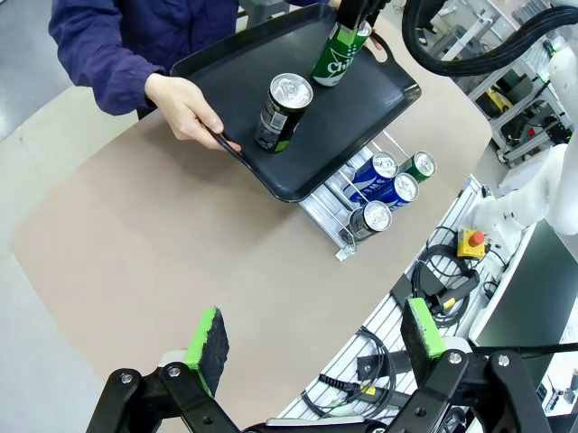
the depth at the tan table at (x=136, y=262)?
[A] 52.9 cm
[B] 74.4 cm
A
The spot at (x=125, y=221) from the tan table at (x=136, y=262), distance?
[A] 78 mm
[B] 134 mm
A
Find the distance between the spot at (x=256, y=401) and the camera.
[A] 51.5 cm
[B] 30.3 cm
A
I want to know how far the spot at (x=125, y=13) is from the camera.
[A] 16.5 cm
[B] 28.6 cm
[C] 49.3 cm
C
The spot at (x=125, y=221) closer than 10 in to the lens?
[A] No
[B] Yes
A
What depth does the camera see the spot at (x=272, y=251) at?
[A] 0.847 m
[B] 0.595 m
B
